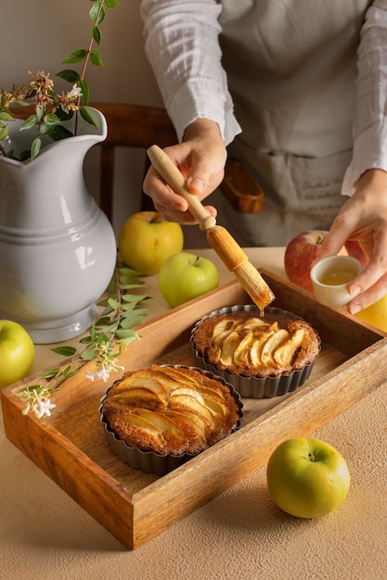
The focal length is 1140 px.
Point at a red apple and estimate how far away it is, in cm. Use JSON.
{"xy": [303, 257], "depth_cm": 121.4}
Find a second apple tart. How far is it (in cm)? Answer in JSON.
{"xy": [169, 415], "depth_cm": 97.8}
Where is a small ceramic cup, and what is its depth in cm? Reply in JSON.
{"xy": [334, 279], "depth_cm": 113.8}
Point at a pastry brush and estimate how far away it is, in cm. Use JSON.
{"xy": [214, 232], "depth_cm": 102.5}
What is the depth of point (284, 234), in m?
1.598
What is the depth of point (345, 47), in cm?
137.7
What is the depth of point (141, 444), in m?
0.950
